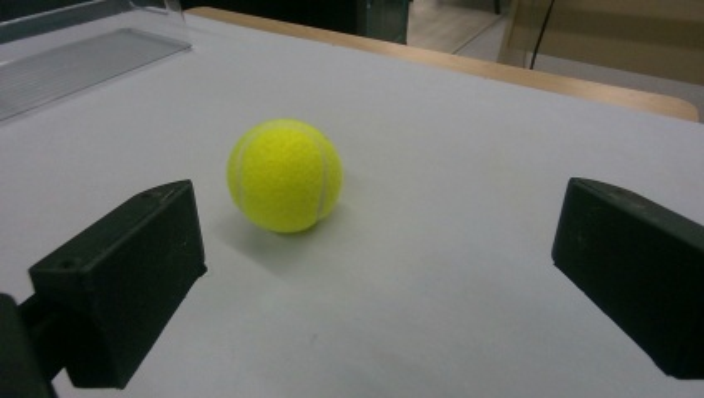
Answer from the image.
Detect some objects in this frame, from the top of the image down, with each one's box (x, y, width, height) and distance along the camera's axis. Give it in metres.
clear plastic tray: [0, 0, 191, 121], 0.325 m
yellow tennis ball: [227, 119, 117, 113], 0.185 m

